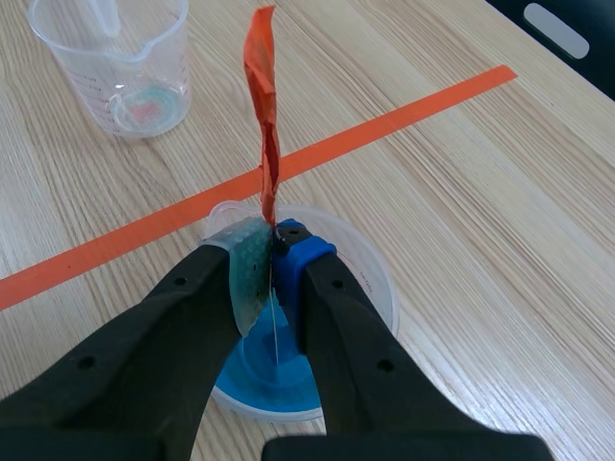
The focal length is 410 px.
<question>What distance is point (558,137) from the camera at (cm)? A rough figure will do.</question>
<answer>35</answer>
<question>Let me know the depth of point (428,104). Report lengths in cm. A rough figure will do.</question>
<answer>36</answer>
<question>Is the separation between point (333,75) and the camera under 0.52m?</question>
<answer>Yes.</answer>
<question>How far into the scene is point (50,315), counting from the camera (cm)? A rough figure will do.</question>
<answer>24</answer>
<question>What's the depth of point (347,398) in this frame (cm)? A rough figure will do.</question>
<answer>7</answer>
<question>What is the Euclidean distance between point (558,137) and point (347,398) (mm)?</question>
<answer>370</answer>
